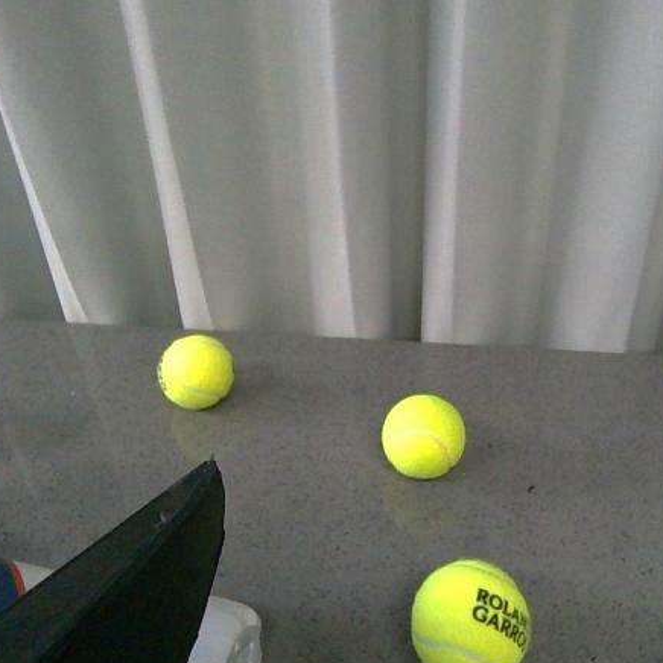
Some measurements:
Say whether the arm needs to shift left or right to align with the yellow ball at (469, 621).
right
To have my jaws aim straight at the yellow ball at (469, 621), which way in my camera view: up or down?
down
Along the approach axis only, how far from the fingertips to the yellow ball at (469, 621) (centimetres)? No need to be exact.
13
